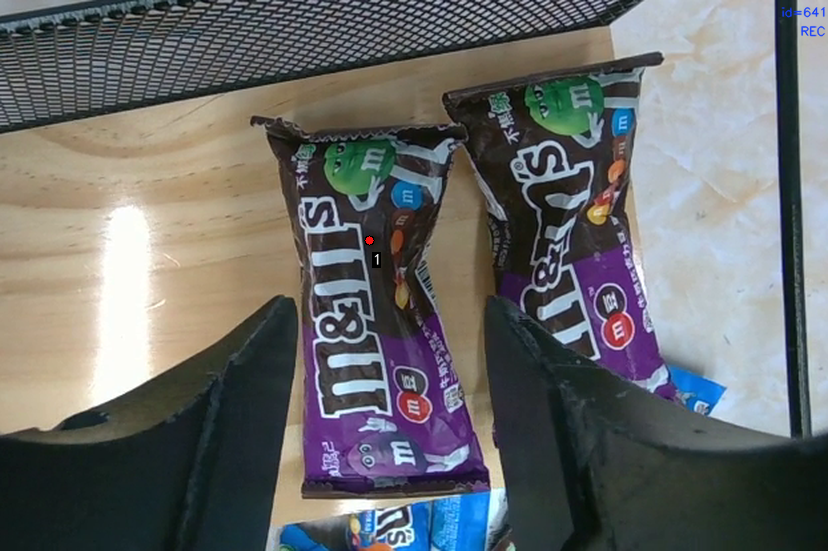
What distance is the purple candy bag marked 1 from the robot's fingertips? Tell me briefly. Looks like 0.8 inches.
